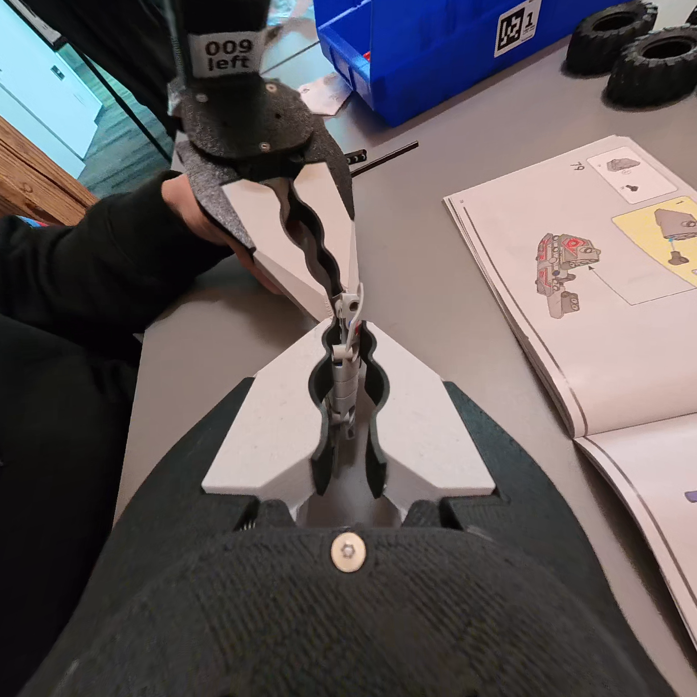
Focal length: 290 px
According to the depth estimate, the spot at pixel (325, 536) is 2 in from the camera.
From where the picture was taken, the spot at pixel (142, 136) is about 113 in away.
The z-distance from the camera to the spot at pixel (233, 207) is 6 in.
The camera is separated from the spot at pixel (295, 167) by 7 in.
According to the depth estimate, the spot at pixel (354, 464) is 7 in from the camera.
